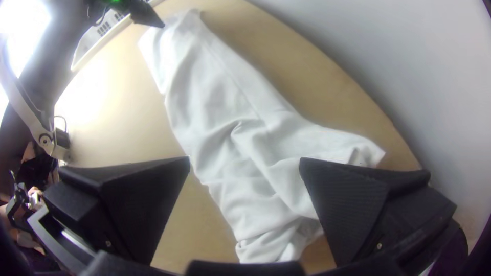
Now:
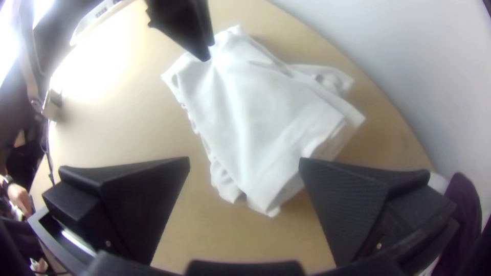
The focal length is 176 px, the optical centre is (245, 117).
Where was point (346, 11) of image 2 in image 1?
[375, 44]
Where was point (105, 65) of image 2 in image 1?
[110, 108]
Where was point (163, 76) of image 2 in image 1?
[177, 137]
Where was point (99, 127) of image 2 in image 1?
hidden
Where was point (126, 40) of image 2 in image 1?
[129, 77]
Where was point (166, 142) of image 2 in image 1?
[190, 211]
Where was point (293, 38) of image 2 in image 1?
[321, 84]
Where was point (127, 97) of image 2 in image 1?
[140, 156]
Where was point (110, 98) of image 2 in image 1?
[121, 153]
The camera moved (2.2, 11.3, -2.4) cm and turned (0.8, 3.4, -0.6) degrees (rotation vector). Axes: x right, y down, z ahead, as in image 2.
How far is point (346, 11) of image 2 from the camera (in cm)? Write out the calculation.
Same point in image 1: (375, 44)
Lens distortion: too large to triangulate
Estimated depth: about 33.7 cm
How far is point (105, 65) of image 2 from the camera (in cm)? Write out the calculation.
Same point in image 1: (110, 108)
Lens distortion: too large to triangulate
Estimated depth: about 32.9 cm
